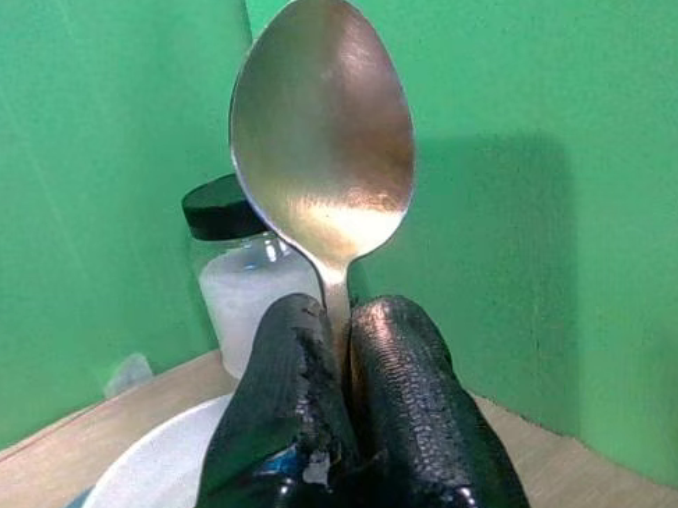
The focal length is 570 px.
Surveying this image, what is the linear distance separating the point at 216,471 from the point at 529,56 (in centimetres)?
24.8

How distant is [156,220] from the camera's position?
43.6 cm

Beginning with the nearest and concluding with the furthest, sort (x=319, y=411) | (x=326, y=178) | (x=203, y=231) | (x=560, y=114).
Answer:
(x=319, y=411) < (x=326, y=178) < (x=560, y=114) < (x=203, y=231)

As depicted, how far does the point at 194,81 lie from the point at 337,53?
340mm

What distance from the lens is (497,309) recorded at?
0.332m

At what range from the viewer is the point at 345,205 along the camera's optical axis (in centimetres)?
12.0

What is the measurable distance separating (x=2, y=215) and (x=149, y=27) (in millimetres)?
172

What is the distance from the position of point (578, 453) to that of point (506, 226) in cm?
13.0

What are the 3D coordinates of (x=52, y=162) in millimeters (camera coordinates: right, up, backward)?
(-207, 66, -397)

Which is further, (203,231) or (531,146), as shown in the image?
(203,231)

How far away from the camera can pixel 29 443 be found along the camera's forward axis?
1.373 ft

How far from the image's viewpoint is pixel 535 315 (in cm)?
30.9

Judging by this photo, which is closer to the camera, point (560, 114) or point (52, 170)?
point (560, 114)

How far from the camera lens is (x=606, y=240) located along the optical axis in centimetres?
25.9

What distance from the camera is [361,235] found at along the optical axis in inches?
4.74

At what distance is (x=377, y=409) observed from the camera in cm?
7.1

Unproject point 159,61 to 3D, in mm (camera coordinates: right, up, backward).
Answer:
(-133, 142, -416)

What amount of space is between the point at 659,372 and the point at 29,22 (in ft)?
1.391

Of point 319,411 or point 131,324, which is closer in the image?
point 319,411

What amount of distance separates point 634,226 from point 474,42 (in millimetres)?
114

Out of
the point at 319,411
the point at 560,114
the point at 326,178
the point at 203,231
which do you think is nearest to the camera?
the point at 319,411

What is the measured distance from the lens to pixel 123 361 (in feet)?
1.455

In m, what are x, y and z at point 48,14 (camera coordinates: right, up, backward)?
(-0.198, 0.163, -0.379)
